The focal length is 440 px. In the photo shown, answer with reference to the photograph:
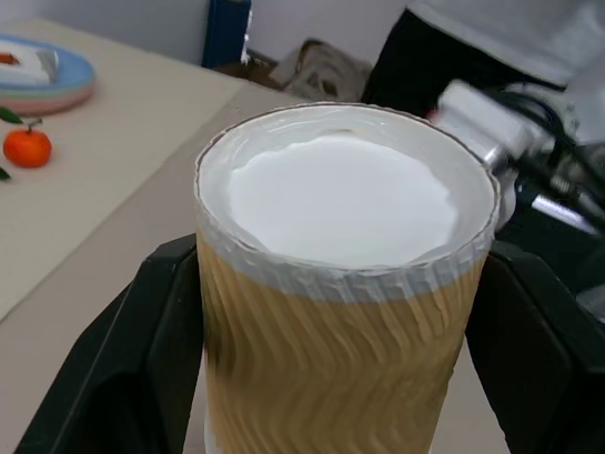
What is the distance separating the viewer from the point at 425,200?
0.08 m

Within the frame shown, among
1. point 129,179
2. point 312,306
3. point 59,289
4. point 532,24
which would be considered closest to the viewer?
point 312,306

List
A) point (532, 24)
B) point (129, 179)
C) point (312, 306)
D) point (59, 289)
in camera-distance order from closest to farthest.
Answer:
point (312, 306) → point (59, 289) → point (129, 179) → point (532, 24)

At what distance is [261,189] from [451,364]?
0.05 m

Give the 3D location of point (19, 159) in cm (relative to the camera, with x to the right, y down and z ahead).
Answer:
(-27.2, -6.5, 41.1)

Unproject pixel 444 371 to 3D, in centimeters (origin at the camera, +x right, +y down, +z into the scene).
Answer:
(2.5, 2.6, 7.9)

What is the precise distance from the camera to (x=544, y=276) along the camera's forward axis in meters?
0.07

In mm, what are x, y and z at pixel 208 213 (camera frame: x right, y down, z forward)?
(-16, -2, 73)

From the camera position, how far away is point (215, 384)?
0.09m

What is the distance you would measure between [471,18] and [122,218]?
2.646 feet

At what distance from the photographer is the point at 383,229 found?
75 millimetres

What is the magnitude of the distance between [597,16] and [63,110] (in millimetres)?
983

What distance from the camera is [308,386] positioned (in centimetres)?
7.1

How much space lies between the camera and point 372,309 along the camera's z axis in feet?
0.21

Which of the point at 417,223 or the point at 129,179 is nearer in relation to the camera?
the point at 417,223

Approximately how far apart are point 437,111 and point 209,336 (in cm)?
17.4

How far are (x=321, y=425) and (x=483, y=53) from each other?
96.9 cm

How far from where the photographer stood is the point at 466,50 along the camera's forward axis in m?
0.89

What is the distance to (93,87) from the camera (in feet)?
1.82

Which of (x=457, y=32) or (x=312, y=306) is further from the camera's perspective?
(x=457, y=32)

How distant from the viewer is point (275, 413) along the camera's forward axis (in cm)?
7.5

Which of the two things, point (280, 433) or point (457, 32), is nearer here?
point (280, 433)
